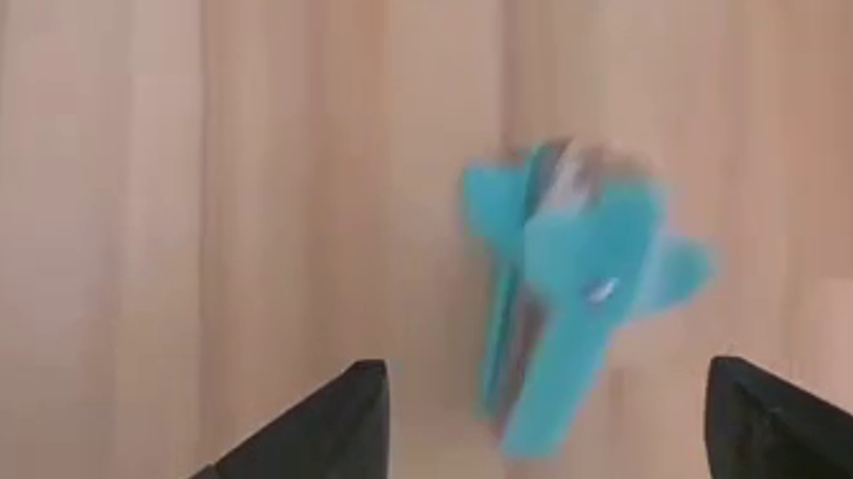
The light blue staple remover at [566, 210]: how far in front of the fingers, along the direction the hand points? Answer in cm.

2

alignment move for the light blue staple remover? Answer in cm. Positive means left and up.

(0, 2)

